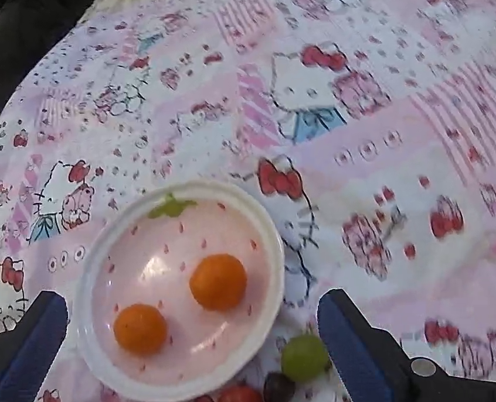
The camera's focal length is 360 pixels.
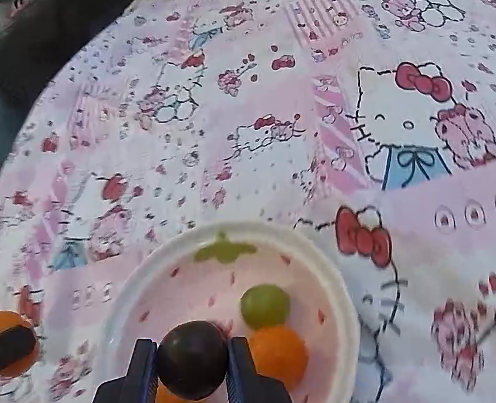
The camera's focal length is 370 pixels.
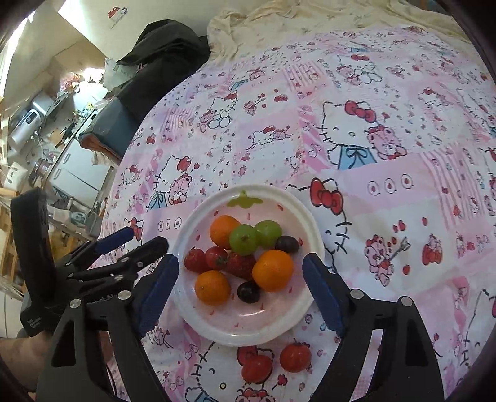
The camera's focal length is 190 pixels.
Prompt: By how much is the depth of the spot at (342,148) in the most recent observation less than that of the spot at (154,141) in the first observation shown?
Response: 19.3 cm

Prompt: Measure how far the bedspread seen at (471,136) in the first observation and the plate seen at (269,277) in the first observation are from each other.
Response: Approximately 19.5 cm

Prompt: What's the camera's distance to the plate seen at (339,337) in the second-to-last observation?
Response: Approximately 20.8 cm

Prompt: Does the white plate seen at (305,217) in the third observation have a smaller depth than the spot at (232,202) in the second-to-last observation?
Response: Yes

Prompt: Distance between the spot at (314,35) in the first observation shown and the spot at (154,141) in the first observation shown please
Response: Approximately 22.7 cm

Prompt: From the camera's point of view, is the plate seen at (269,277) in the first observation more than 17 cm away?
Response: Yes

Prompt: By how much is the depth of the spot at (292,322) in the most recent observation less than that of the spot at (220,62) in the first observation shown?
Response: 28.8 cm

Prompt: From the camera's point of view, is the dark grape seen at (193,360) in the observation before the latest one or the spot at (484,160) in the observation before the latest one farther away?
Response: The spot at (484,160) in the observation before the latest one

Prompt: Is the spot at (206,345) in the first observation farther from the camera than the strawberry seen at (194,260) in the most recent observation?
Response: Yes

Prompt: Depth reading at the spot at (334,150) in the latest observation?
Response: Approximately 21.7 cm

